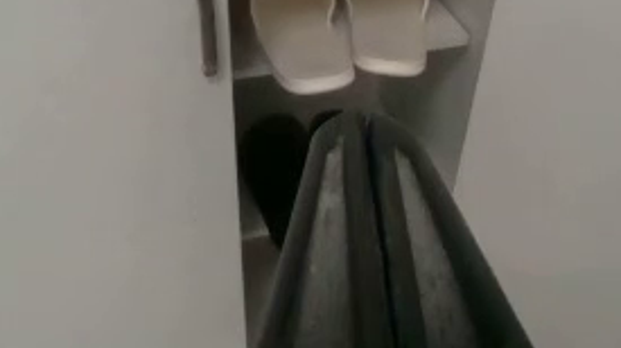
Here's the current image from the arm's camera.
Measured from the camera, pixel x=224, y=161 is 0.540 metres away.
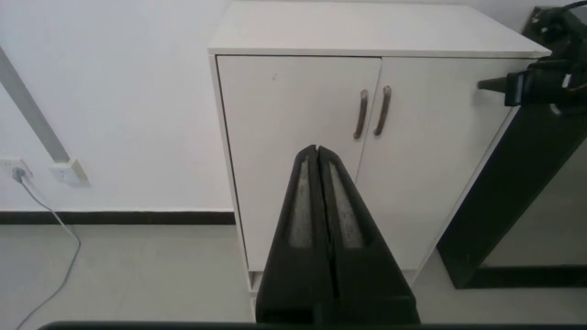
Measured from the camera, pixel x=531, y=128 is 0.592 metres away.
